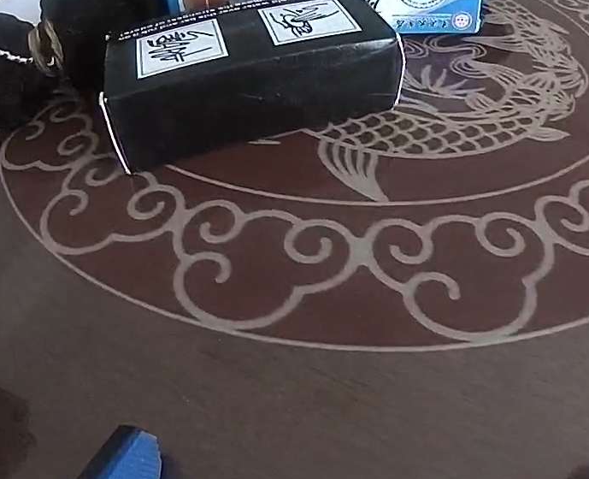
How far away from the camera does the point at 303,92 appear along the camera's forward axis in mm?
173

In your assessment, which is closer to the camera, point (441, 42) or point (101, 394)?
point (101, 394)

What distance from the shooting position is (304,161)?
0.558 ft

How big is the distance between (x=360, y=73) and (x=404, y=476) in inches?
5.02

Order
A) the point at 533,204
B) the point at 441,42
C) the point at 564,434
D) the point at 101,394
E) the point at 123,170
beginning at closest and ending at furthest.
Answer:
the point at 564,434
the point at 101,394
the point at 533,204
the point at 123,170
the point at 441,42

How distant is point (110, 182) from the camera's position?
0.175 m

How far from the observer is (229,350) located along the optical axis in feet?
0.421

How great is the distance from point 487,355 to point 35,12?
0.355m

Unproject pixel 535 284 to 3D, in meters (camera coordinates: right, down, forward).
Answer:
(0.065, 0.012, 0.130)

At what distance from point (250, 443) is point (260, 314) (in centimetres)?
3.4

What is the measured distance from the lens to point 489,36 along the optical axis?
8.64 inches

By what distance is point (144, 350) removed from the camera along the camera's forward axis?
131 mm

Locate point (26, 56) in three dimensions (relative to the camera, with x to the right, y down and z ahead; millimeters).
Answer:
(-120, -81, 200)

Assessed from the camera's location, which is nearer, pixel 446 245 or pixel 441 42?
pixel 446 245

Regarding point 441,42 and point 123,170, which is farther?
point 441,42

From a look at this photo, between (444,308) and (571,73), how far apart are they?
0.141 meters

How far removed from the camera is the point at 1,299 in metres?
0.148

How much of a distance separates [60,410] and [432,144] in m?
0.140

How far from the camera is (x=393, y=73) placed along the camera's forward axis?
174 mm

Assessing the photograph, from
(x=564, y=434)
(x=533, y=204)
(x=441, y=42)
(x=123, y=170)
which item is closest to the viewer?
(x=564, y=434)

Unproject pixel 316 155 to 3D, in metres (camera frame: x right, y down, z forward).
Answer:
(0.007, -0.028, 0.171)

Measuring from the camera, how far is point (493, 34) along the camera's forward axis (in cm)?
22.0

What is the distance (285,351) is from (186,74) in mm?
92
